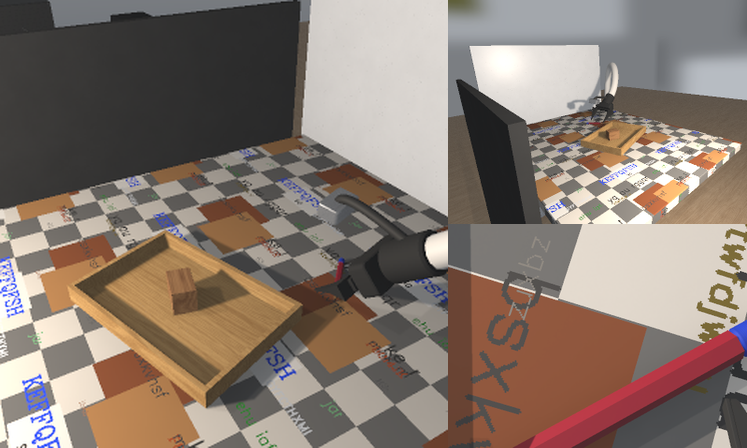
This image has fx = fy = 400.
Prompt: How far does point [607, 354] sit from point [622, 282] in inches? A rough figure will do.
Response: 1 in

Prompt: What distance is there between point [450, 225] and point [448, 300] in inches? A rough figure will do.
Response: 1 in

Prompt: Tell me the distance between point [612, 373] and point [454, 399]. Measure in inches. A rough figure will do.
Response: 2 in

